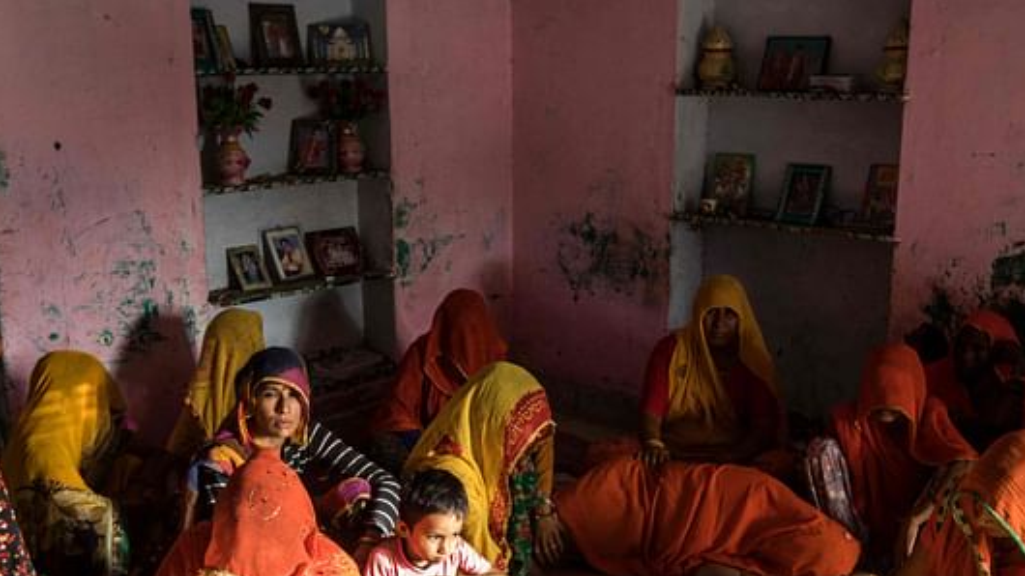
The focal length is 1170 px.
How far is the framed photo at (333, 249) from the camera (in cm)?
632.0
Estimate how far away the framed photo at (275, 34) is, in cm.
586.7
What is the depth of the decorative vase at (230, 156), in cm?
558.2
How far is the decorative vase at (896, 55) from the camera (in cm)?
504.3
